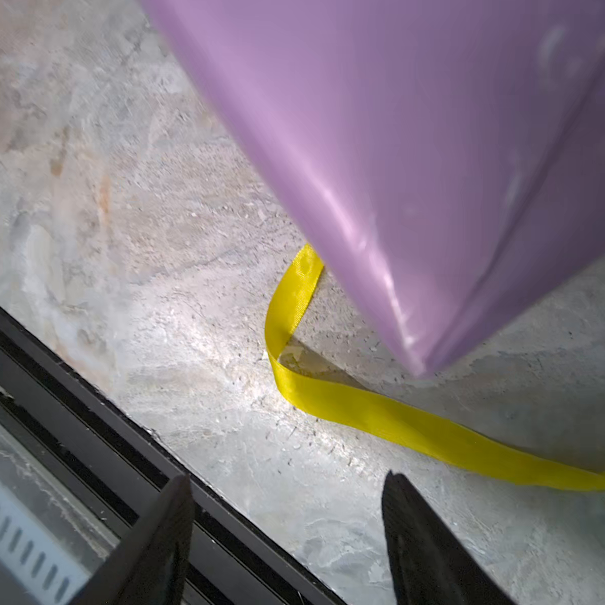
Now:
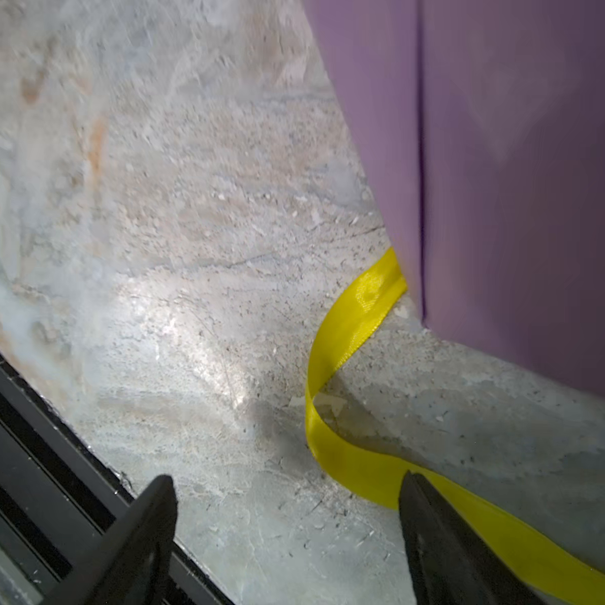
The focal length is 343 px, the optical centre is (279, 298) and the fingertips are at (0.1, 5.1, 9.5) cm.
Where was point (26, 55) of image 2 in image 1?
[51, 142]
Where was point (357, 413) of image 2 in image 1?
[312, 356]
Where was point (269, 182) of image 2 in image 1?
[225, 196]
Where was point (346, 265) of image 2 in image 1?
[288, 246]
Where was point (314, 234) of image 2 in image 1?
[262, 228]
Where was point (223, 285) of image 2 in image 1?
[203, 278]
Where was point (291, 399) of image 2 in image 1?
[263, 354]
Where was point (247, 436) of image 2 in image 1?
[235, 387]
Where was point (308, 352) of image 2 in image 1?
[266, 320]
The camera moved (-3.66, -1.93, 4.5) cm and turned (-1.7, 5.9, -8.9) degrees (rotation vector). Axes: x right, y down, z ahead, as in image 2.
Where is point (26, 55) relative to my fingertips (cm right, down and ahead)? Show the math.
In image 1: (51, 142)
Lens distortion: small, but non-square pixels can throw off triangulation
Estimated depth: about 15.7 cm
Right of the camera: about -11.7 cm
Down from the camera: about -10.5 cm
From the fingertips = (right, down, depth) - fingertips = (-11.7, -10.5, 15.7) - (0.1, 5.1, 9.5) = (-11.8, -15.6, 6.2) cm
If I closed now, would that point be between the fingertips? no
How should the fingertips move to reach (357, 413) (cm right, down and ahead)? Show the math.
In image 1: (312, 356)
Lens distortion: small
With the camera's turn undone = (312, 356) rotated by (1.7, -5.9, 8.9) degrees = (268, 347)
Shift in x = 268 - 357 = -89 px
Pixels from centre = 268 - 279 = -11 px
Depth = (focal length * move right - pixels from centre * move ahead) / shift = (343 * (-3.66) - (-11) * 4.5) / (-89) = (-1255.38 - (-49.5)) / (-89) = -1205.88 / (-89) = 13.5 cm
Right of the camera: about 3.1 cm
Down from the camera: about 4.3 cm
From the fingertips = (right, down, depth) - fingertips = (3.1, 4.3, 13.5) - (0.1, 5.1, 9.5) = (3.0, -0.8, 4.0) cm
If I closed now, would that point be between the fingertips? no
